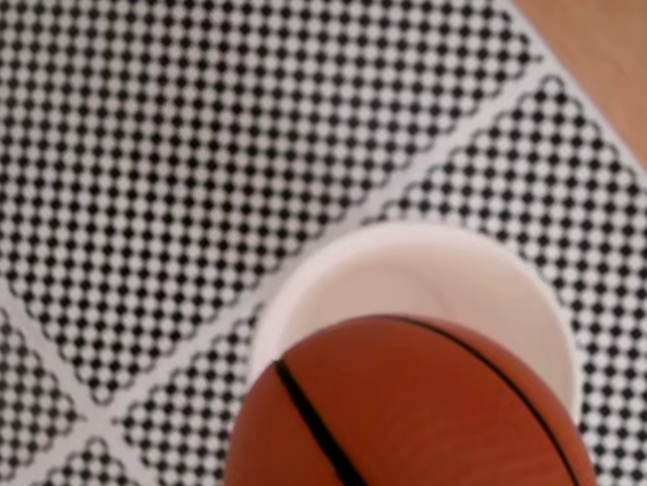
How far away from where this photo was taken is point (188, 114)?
0.212 metres

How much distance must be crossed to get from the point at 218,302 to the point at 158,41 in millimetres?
123

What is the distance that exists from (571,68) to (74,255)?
24.4 centimetres

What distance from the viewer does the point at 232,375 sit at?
0.215 metres

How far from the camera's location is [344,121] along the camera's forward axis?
0.211m

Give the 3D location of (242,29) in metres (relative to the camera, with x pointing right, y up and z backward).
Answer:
(-0.037, 0.097, -0.210)

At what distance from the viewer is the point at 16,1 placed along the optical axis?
21.1cm

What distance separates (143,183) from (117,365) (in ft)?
0.286

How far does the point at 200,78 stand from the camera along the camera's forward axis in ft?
0.693

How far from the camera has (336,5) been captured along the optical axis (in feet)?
0.688

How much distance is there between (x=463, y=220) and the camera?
0.693ft

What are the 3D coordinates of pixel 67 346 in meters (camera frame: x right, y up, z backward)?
(-0.121, -0.049, -0.215)

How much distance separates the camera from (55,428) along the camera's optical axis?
217mm

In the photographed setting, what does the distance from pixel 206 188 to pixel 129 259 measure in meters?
0.049
